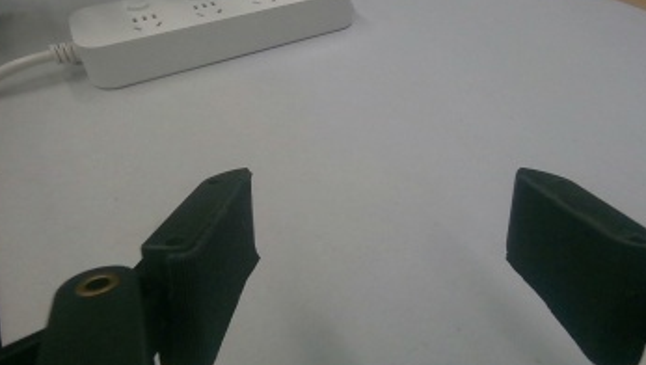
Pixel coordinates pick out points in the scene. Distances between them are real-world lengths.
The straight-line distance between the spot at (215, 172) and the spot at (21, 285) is 3.7 inches.
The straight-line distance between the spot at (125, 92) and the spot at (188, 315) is 9.6 inches.
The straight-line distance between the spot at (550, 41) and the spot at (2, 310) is 15.0 inches.
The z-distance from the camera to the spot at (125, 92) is 10.6 inches.
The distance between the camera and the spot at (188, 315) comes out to 2.7 inches.
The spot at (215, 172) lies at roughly 8.5 inches from the camera.
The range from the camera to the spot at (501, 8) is 14.1 inches.
